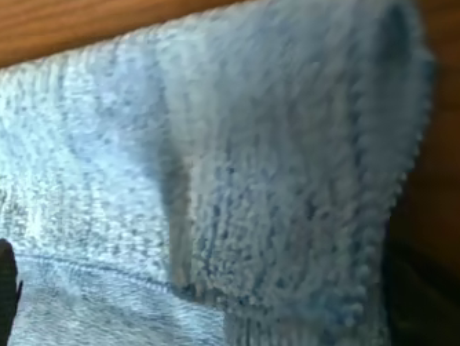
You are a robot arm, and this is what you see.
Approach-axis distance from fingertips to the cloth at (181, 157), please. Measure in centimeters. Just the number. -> 2.5
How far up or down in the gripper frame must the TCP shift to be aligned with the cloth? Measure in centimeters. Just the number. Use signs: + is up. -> +1.4
